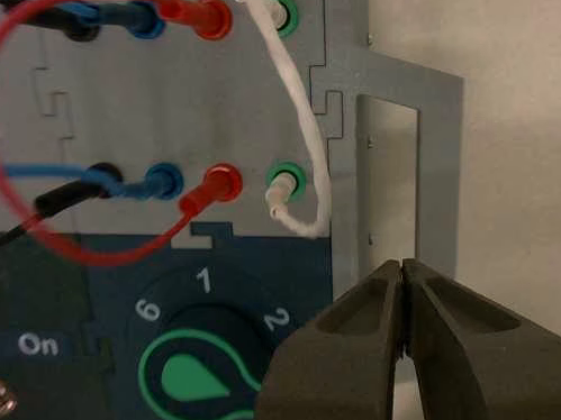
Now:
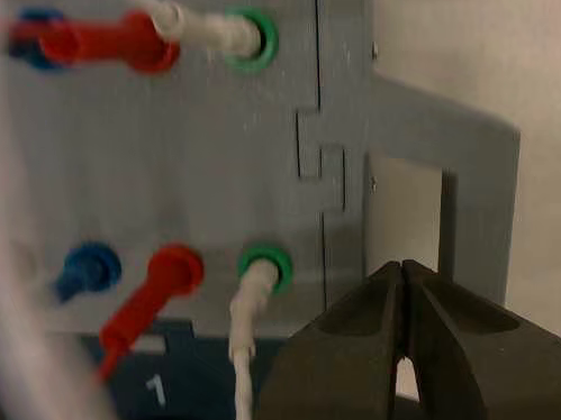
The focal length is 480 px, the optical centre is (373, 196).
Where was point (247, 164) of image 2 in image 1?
[275, 104]
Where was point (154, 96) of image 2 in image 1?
[213, 55]
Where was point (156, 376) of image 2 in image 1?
[204, 269]
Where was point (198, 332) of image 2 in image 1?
[236, 233]
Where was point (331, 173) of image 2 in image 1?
[333, 110]
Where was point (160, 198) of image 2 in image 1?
[214, 129]
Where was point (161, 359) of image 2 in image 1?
[208, 256]
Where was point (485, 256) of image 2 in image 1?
[443, 172]
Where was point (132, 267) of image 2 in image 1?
[191, 182]
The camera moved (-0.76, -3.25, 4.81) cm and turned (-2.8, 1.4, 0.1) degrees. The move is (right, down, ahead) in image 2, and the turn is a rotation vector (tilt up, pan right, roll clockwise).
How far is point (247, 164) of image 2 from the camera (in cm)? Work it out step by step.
Same point in image 1: (275, 104)
Lens distortion: small
Corrected for the turn = (275, 104) rotated by (2.8, -1.4, -0.1) degrees = (261, 79)
Disparity in y = 79 − 164 = -85 px
Pixels from centre = 79 − 196 = -117 px
Depth = (focal length × move down − pixels from centre × move ahead) / disparity = (480 × (-3.25) − (-117) × 4.81) / (-85) = (-1560 − (-562.77)) / (-85) = -997.23 / (-85) = 11.7 cm
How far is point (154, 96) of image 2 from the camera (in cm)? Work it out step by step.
Same point in image 1: (213, 55)
Lens distortion: small
Corrected for the turn = (213, 55) rotated by (2.8, -1.4, -0.1) degrees = (197, 28)
Disparity in y = 28 − 96 = -68 px
Pixels from centre = 28 − 196 = -168 px
Depth = (focal length × move down − pixels from centre × move ahead) / disparity = (480 × (-3.25) − (-168) × 4.81) / (-68) = (-1560 − (-808.08)) / (-68) = -751.92 / (-68) = 11.1 cm
